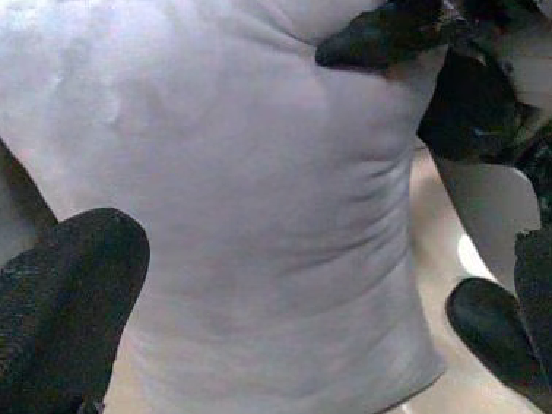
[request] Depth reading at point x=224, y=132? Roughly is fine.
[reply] Approx. 0.30 meters.
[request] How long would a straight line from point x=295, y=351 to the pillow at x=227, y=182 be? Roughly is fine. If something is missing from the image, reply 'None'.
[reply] Approx. 0.17 meters.
